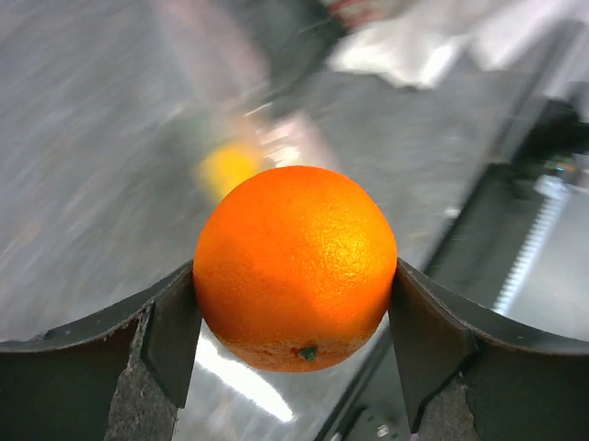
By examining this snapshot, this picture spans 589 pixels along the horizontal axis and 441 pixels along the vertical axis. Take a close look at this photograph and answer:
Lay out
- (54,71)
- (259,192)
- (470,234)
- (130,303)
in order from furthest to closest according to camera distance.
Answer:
(470,234)
(54,71)
(259,192)
(130,303)

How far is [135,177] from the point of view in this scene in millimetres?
466

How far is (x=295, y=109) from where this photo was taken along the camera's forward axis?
52.7 centimetres

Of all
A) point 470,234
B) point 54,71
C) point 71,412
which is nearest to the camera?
point 71,412

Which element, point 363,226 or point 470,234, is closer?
point 363,226

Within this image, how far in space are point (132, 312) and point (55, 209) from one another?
1.435ft

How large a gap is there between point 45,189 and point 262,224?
1.483 ft

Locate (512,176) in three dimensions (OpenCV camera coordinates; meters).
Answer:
(0.345, -0.073, 0.580)

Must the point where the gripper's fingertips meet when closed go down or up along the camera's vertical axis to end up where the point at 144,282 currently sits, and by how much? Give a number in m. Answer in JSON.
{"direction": "down", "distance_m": 0.057}

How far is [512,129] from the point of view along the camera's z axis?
0.604 metres

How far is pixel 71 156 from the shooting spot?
1.488 feet

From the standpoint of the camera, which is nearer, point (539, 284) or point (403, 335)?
point (403, 335)

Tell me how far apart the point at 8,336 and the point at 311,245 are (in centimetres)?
46.9

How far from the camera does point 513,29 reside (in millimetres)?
642

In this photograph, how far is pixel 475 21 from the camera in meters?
0.604

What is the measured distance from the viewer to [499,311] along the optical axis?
53.8cm

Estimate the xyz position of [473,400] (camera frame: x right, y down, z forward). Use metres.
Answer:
(0.036, 0.037, 0.073)

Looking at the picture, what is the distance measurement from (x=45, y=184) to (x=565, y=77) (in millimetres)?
852

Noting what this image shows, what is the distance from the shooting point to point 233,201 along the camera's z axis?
11.9cm

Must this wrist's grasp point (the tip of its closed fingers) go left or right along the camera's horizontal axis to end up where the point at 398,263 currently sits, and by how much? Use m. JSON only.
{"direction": "right", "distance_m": 0.038}

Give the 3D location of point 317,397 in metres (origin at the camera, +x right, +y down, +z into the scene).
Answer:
(0.024, 0.228, 0.466)

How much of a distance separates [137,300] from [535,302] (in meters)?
0.624

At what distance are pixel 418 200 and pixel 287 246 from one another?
1.563 ft

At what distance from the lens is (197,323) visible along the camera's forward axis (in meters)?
0.131

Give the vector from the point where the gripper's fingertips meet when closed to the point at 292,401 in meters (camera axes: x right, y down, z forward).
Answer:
(-0.008, 0.212, 0.309)

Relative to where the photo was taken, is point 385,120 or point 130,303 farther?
point 385,120

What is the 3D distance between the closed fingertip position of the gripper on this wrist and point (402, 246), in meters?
0.407
